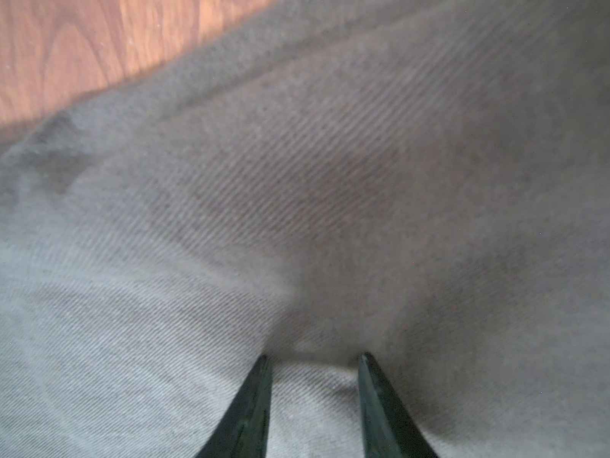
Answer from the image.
distance from camera to the spot at (57, 214)? Use a full sentence.
Answer: Along the camera's viewing axis, the spot at (57, 214) is 8.8 cm out.
Let me know the depth of the spot at (46, 192). Use a full sentence.
Answer: The distance from the camera to the spot at (46, 192) comes out to 8.9 cm.
what is distance of the cloth seen at (320, 197) to the camera
Use a full sentence.
Answer: In camera coordinates, the cloth seen at (320, 197) has a depth of 7.7 cm.
Between the spot at (46, 192) and the cloth seen at (320, 197), what's the distance? Use a full sentence.
Answer: The distance from the spot at (46, 192) to the cloth seen at (320, 197) is 9.0 cm.
Estimate how far from the lens the spot at (532, 418) is. Use a full sentence.
Answer: The depth of the spot at (532, 418) is 8.4 cm.
Depth to the spot at (501, 105), please. Use a full sentence.
Answer: From where the picture was taken, the spot at (501, 105) is about 6.4 cm away.
